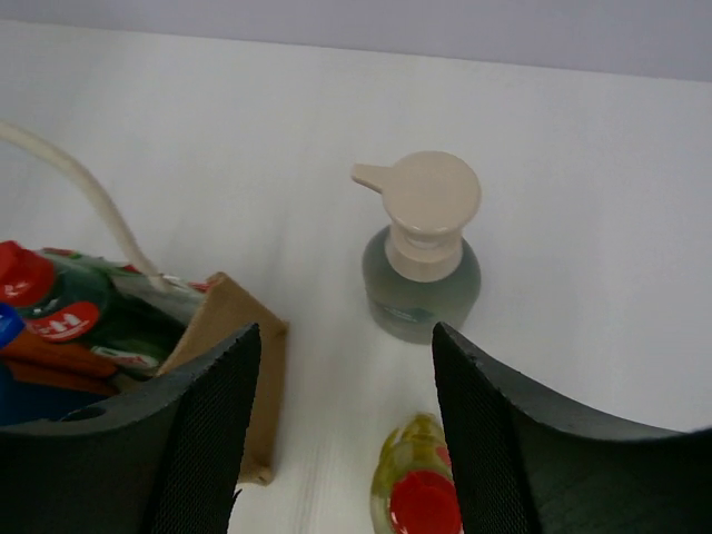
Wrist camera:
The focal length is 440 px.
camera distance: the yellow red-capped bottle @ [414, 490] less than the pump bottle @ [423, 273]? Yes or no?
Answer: yes
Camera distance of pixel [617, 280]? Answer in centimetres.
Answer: 39.9 cm
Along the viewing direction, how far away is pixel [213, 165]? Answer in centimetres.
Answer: 48.4 cm
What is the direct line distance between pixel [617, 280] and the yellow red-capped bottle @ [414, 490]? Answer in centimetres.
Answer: 32.7 cm
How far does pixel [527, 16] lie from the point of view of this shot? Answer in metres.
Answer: 0.447 m
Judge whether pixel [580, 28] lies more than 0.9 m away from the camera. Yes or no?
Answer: no
